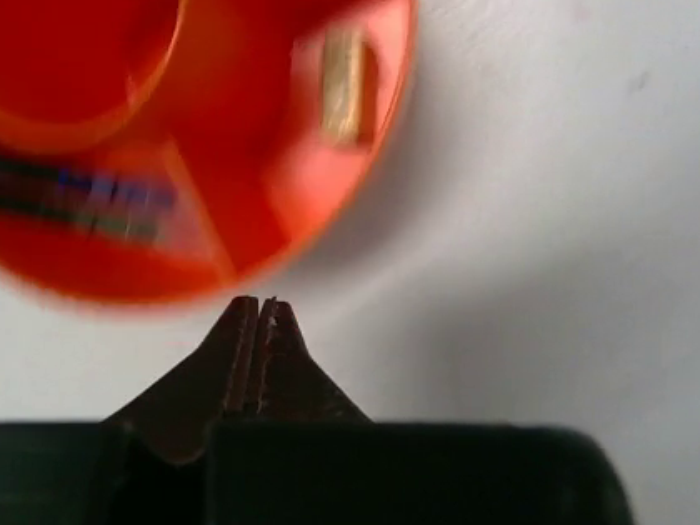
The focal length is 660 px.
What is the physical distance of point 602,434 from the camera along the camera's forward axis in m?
0.244

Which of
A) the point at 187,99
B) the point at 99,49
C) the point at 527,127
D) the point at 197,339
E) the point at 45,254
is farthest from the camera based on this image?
the point at 197,339

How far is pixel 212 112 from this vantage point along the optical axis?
0.536 feet

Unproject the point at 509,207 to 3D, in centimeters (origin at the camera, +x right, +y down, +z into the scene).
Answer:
(5.6, -2.0, 23.7)

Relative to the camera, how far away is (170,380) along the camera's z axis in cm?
9.4

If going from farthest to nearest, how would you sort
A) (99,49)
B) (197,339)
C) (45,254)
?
(197,339)
(99,49)
(45,254)

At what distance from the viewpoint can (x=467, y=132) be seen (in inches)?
9.25

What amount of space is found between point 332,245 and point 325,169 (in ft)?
0.147

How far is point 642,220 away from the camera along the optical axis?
0.232 metres

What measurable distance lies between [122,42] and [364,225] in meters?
0.106

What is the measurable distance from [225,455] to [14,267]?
141 mm

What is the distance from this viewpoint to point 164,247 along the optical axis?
0.178m

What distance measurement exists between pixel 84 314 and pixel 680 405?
0.229 metres

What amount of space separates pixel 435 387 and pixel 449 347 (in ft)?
0.053

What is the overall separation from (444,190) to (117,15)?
12.6cm

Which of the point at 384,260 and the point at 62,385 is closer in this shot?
the point at 384,260

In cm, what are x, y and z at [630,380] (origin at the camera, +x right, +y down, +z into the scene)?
(9.8, 4.1, 24.0)

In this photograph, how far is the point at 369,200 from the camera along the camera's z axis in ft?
0.798

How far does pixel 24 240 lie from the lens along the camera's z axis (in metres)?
0.165

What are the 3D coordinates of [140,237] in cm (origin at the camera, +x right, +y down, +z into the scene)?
(-5.8, -0.7, 17.8)

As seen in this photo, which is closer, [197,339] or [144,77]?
[144,77]

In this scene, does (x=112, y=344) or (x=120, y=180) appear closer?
(x=120, y=180)

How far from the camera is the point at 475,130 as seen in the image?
0.235 meters
